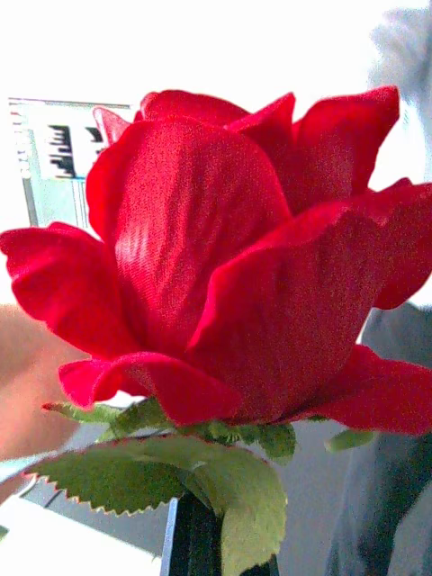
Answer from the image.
The camera sees the surface at (67, 552) at a depth of 41 centimeters.
The camera sees the surface at (176, 67) at a depth of 161 centimeters.
The camera sees the surface at (134, 21) at a depth of 156 centimeters.
The camera sees the surface at (59, 168) at a depth of 162 centimeters.
The camera sees the surface at (197, 42) at a depth of 156 centimeters.
The camera sees the surface at (181, 76) at a depth of 162 centimeters.
The surface at (67, 552) and the surface at (134, 21) sit about 191 centimeters from each other.
Measured from the camera, the surface at (303, 496) is 135 centimeters away.
